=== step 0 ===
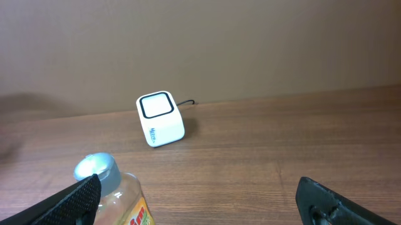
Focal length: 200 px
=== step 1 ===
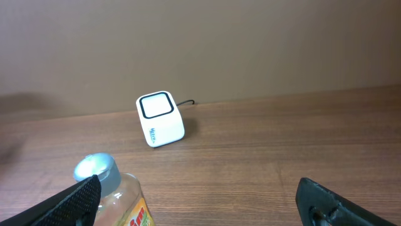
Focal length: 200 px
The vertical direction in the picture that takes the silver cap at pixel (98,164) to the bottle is down.
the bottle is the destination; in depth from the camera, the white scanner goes closer
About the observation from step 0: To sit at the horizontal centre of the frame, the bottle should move right.
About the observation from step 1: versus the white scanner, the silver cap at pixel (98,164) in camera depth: closer
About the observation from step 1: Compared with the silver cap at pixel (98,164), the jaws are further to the right in the image.
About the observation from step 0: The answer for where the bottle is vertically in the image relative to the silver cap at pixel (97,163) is down.
